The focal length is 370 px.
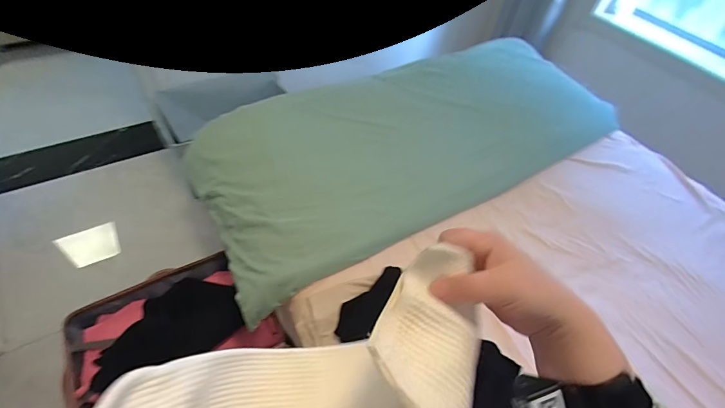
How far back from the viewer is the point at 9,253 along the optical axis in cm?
161.1

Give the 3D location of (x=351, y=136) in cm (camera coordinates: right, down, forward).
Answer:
(-3.9, -24.5, 134.5)

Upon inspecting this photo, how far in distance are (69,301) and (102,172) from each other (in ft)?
2.10

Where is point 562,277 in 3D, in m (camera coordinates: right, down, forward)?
(0.615, 0.227, 1.136)

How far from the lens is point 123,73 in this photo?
2.21m

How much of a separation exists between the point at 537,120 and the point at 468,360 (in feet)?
4.65

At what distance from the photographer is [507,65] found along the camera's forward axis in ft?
5.74

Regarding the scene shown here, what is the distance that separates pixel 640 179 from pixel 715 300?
47.4 centimetres

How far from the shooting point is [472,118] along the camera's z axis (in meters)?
1.52

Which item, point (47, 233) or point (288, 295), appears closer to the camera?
point (288, 295)

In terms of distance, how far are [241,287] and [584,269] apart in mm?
1051

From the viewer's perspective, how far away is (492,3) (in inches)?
93.61

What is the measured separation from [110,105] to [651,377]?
2707mm

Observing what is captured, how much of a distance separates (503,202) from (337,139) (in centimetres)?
62.8

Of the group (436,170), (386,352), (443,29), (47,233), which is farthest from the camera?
(443,29)

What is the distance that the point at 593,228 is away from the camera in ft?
4.33

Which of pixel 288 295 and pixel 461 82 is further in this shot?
pixel 461 82

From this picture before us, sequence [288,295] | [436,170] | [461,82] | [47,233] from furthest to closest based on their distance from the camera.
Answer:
[47,233]
[461,82]
[436,170]
[288,295]

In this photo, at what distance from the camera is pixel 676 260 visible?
3.858ft

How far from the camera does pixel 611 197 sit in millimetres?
1376

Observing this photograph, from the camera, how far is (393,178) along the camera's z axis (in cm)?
129.5

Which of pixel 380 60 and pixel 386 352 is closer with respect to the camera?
pixel 386 352

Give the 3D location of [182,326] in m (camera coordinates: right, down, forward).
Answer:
(-0.595, 0.406, 1.222)
